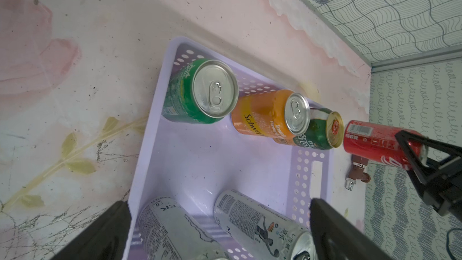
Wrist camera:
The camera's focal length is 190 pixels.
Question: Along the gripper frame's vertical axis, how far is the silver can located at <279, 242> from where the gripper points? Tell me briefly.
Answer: Shift 0.123 metres down.

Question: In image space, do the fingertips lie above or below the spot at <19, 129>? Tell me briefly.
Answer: In the camera image, the fingertips are below the spot at <19, 129>.

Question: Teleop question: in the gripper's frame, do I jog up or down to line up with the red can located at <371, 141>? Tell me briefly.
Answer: Go down.

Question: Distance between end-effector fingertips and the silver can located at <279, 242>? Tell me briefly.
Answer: Roughly 0.149 metres.

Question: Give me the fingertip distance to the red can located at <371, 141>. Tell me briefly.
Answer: About 0.376 metres straight-line.

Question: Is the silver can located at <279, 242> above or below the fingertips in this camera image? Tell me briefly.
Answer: The silver can located at <279, 242> appears below the fingertips in the camera image.

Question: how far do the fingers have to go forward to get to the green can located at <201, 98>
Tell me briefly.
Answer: Still 0.102 metres.

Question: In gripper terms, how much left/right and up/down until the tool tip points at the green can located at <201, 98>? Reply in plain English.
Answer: 0.017 metres to the left and 0.011 metres up to line up with the green can located at <201, 98>.

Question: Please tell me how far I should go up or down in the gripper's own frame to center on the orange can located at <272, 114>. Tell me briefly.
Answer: It's 0.037 metres down in the gripper's frame.

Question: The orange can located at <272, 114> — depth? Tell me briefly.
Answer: Roughly 0.251 metres from the viewpoint.

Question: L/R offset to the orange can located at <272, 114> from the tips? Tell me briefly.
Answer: Should be 0.070 metres to the right.

